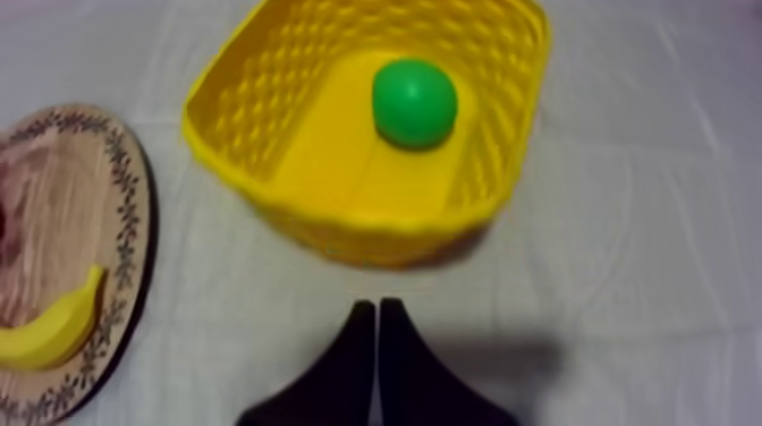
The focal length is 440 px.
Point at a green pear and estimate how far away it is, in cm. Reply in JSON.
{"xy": [416, 101], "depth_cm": 29.0}
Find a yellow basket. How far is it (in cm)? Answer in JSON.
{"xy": [339, 215], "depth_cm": 18.6}
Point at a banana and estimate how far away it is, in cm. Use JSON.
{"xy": [52, 330], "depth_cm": 22.2}
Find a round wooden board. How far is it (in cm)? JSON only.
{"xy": [130, 204], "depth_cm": 28.8}
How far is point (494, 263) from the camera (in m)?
0.29
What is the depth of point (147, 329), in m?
0.27
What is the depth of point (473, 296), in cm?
28.2
